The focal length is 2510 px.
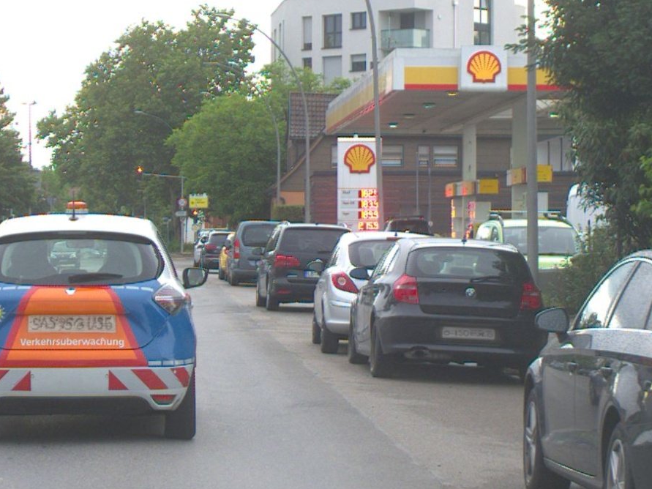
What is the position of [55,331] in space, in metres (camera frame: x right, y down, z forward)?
(-1.76, 0.56, 16.26)

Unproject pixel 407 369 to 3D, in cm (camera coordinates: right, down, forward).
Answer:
(80, 122, 2478)

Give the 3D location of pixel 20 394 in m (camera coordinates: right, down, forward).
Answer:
(-1.99, 0.97, 16.23)

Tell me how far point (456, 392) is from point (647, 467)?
36.7ft

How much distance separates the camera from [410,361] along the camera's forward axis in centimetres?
2473

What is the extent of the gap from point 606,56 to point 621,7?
77cm

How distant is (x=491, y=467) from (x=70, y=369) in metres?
2.80

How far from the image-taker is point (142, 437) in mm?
17200

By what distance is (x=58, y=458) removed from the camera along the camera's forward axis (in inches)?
625

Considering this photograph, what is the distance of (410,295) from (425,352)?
28.3 inches

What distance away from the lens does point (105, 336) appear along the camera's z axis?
53.6 ft

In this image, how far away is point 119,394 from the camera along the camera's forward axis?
52.6 feet

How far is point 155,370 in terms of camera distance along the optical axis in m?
16.3

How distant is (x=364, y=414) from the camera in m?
19.3

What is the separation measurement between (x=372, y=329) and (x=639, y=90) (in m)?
4.12

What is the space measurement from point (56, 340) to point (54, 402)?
40cm

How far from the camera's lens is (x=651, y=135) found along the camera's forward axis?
31.4 metres

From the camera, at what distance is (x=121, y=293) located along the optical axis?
16.3 meters
